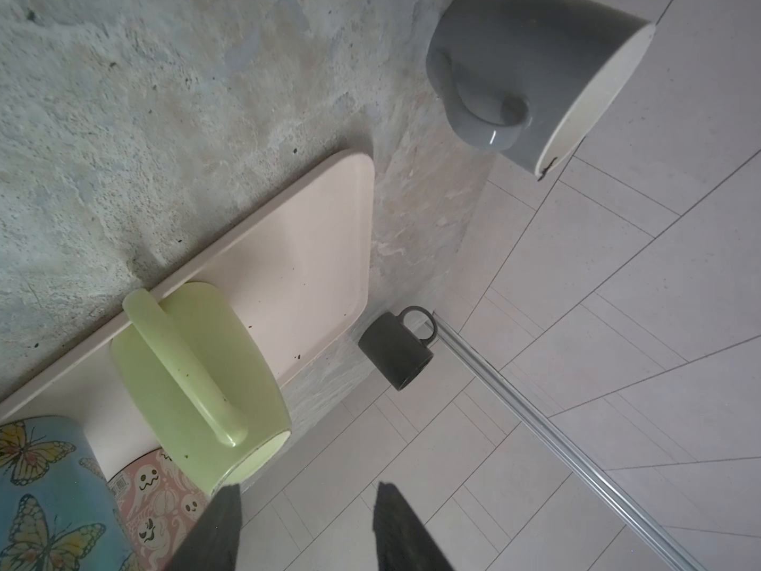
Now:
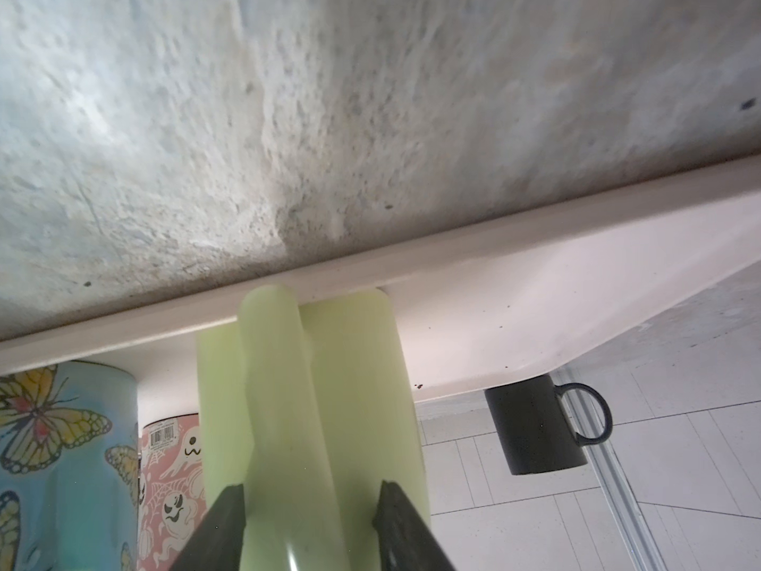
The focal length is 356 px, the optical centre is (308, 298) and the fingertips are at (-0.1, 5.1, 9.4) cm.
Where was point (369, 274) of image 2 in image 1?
[184, 274]
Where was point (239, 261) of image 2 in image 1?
[118, 298]
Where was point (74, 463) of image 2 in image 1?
[60, 470]
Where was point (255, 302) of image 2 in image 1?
[131, 305]
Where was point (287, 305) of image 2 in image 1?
[147, 299]
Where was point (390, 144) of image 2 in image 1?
[161, 216]
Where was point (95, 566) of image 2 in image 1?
[99, 518]
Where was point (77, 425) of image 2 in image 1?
[52, 449]
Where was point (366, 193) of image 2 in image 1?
[165, 239]
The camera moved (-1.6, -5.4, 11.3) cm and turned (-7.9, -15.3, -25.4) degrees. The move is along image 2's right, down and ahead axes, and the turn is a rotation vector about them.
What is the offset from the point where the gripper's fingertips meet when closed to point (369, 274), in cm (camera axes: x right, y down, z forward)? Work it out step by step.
Same point in image 1: (184, 274)
Lens distortion: small
Without the rotation = (184, 274) rotated by (7.9, 15.3, 25.4) degrees = (311, 198)
Shift in y = 198 - 274 = -76 px
Pixels from centre = 198 - 298 = -100 px
Depth = (focal length * move down - pixels from centre * move ahead) / shift = (356 * (-5.4) - (-100) * 11.3) / (-76) = (-1922.4 - (-1130)) / (-76) = -792.4 / (-76) = 10.4 cm
Right of the camera = (x - centre x) * depth / focal length = (369 - 308) * 10.4 / 356 = 1.8 cm
Down from the camera = (y - centre y) * depth / focal length = (274 - 298) * 10.4 / 356 = -0.7 cm
Offset = (right, down, depth) - fingertips = (1.8, -0.7, 10.4) - (-0.1, 5.1, 9.4) = (1.9, -5.8, 1.0) cm
Between the fingers? no
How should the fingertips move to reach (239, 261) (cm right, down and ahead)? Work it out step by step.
Same point in image 1: (118, 298)
Lens distortion: small
Without the rotation = (118, 298) rotated by (7.9, 15.3, 25.4) degrees = (249, 196)
Shift in y = 196 - 261 = -65 px
Pixels from centre = 196 - 298 = -102 px
Depth = (focal length * move down - pixels from centre * move ahead) / shift = (356 * (-5.4) - (-102) * 11.3) / (-65) = (-1922.4 - (-1152.6)) / (-65) = -769.8 / (-65) = 11.8 cm
Right of the camera = (x - centre x) * depth / focal length = (239 - 308) * 11.8 / 356 = -2.3 cm
Down from the camera = (y - centre y) * depth / focal length = (261 - 298) * 11.8 / 356 = -1.2 cm
Offset = (right, down, depth) - fingertips = (-2.3, -1.2, 11.8) - (-0.1, 5.1, 9.4) = (-2.2, -6.3, 2.4) cm
Between the fingers? no
